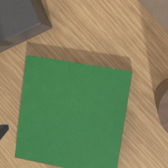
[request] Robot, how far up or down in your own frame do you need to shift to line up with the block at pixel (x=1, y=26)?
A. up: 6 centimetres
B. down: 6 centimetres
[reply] A.
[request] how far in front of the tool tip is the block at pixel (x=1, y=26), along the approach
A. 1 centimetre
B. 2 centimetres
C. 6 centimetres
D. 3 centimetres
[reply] D.
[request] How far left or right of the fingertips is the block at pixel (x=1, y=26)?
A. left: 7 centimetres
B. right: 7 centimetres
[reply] A.
